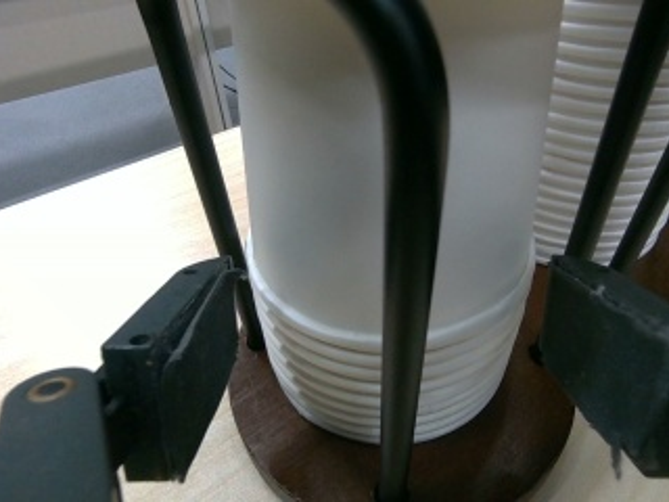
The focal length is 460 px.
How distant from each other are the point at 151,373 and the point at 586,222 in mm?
83

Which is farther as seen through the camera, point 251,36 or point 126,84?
point 126,84

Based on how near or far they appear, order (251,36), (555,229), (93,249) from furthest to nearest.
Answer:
(93,249) > (555,229) > (251,36)

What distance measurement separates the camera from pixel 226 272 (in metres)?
0.09

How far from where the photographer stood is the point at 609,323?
0.239 feet

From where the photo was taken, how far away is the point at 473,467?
114 mm

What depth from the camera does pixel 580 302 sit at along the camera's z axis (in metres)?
0.08

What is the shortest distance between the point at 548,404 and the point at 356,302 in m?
0.07

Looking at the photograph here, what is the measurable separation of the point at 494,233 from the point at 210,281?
5.4cm

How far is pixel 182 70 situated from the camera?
90 millimetres

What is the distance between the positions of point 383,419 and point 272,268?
0.126 feet

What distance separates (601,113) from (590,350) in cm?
8.1

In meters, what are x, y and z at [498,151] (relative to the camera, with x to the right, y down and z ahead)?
(0.027, -0.017, 0.074)

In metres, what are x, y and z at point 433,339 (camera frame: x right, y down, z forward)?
(0.020, 0.018, 0.092)

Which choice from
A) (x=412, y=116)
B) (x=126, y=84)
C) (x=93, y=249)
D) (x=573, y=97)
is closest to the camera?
(x=412, y=116)

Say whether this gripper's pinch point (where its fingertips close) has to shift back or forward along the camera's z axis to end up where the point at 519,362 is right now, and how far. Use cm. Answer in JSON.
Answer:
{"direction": "forward", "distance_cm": 2.2}

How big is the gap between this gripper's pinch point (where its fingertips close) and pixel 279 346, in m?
0.03

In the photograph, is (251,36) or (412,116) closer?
(412,116)

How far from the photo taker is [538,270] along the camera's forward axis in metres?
0.16

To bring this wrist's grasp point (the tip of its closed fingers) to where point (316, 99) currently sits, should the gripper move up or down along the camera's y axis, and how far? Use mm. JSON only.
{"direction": "up", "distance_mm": 31}

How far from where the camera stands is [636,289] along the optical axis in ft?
0.25

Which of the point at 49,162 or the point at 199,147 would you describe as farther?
the point at 49,162

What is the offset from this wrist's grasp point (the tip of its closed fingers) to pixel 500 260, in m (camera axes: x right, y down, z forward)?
(0.018, -0.006, -0.024)

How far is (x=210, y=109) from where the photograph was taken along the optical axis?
150.9cm

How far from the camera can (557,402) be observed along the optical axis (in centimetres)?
12.6

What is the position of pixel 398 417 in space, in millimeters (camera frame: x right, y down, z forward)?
(11, 28, 77)

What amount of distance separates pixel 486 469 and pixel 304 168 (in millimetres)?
90
